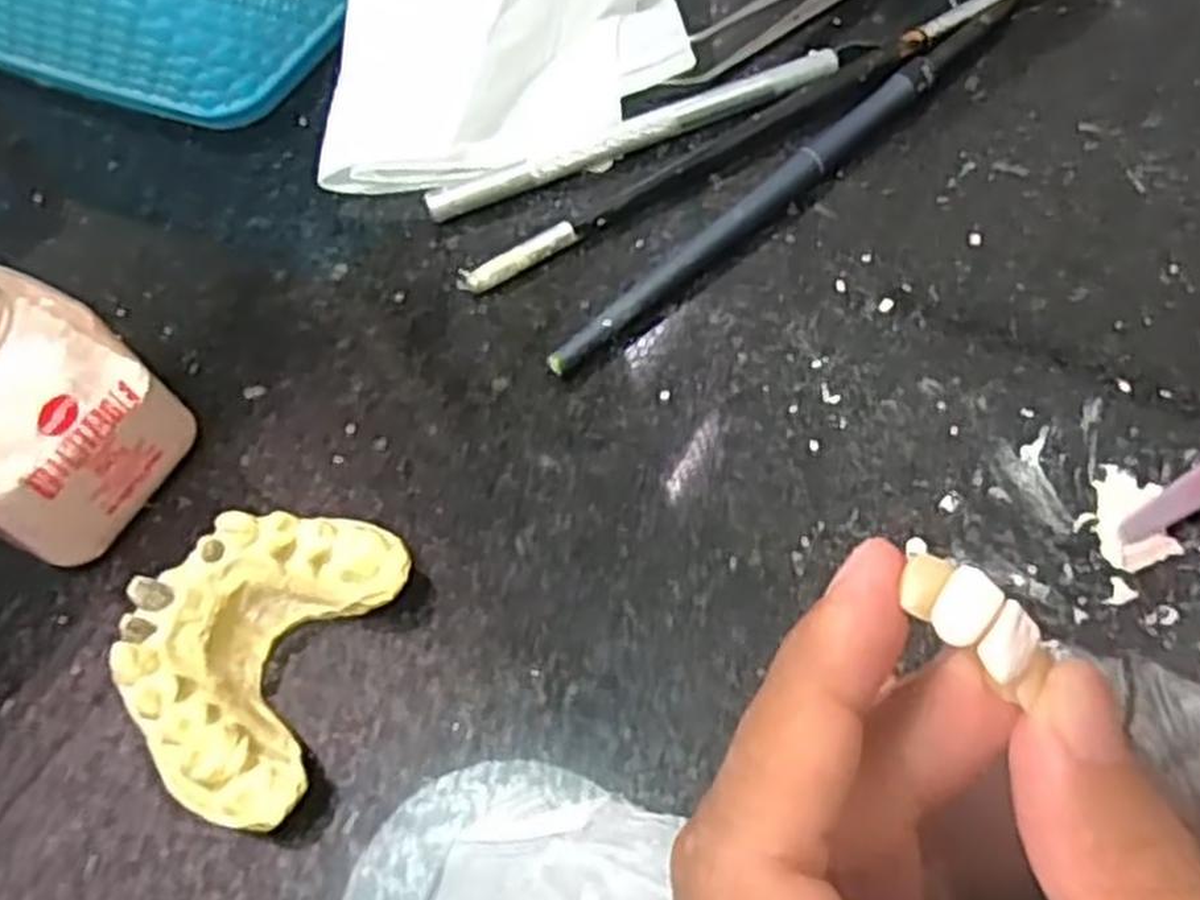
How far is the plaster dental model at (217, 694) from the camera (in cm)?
19.4
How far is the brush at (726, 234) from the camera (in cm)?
25.6
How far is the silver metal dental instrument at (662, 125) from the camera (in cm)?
27.5
